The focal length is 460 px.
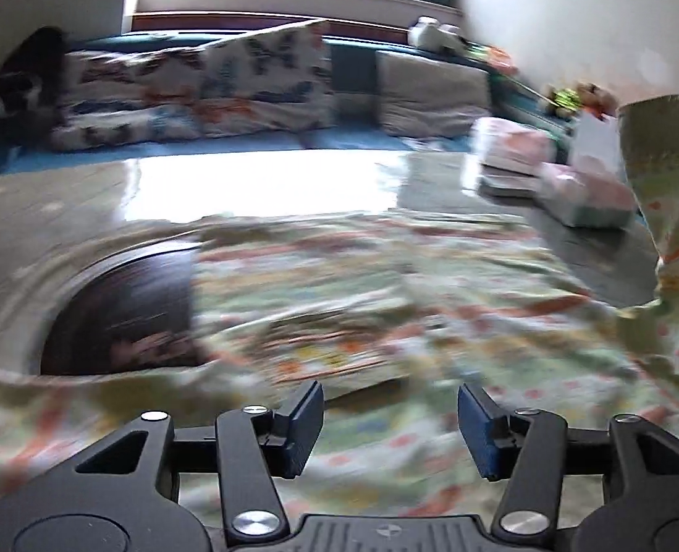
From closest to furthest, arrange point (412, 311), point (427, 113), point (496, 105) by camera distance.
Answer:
point (412, 311) < point (427, 113) < point (496, 105)

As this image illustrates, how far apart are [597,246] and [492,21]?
2.636 metres

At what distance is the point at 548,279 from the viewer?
383 millimetres

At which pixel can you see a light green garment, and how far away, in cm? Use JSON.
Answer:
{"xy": [364, 303], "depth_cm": 33.1}

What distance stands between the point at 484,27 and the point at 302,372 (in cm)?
298.1

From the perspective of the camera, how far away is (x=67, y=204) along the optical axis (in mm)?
415

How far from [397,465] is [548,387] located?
0.120 m

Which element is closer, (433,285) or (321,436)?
(321,436)

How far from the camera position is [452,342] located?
11.63 inches

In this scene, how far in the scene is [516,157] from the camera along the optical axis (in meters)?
0.649

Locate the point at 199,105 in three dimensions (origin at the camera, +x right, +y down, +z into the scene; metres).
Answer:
(-0.573, -0.678, 1.701)

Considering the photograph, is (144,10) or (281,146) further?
(144,10)

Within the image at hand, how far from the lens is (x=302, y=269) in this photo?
366mm

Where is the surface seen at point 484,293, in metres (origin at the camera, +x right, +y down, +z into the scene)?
(0.115, 0.014, 0.354)

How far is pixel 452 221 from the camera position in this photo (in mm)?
467

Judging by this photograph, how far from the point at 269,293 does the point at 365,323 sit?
75 mm

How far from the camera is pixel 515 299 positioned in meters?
0.351

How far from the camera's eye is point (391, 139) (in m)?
1.881

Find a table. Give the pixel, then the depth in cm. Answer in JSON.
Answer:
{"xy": [265, 180], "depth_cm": 50.8}
